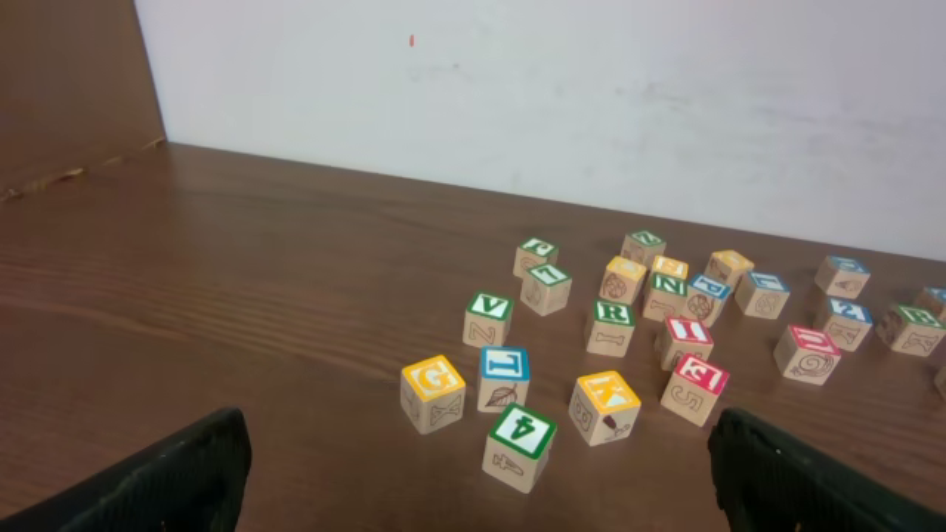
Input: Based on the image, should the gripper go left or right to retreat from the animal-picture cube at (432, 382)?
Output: Right.
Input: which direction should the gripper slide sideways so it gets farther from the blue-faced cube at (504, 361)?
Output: Left.
